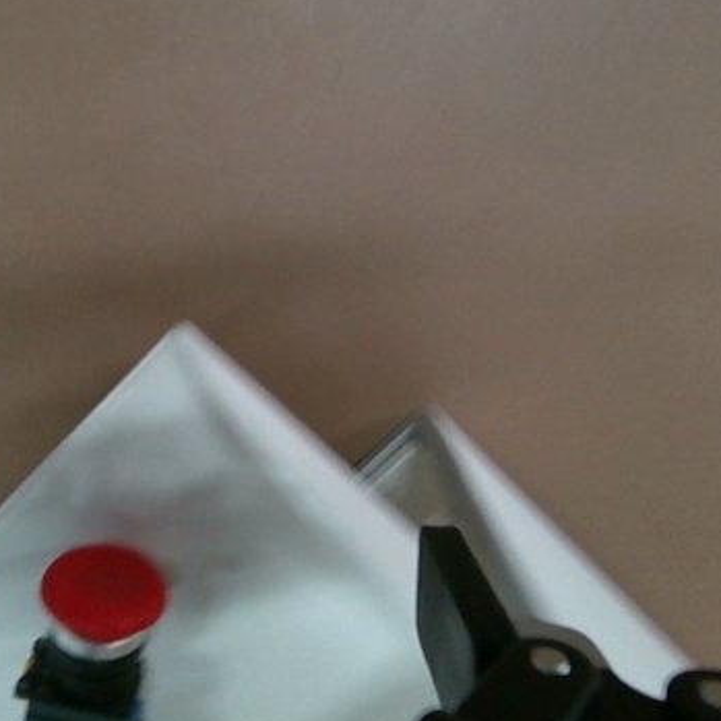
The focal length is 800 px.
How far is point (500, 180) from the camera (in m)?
0.38
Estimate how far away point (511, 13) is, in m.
0.36
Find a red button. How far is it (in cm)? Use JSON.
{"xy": [104, 591], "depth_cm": 25.5}
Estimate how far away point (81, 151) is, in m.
0.39
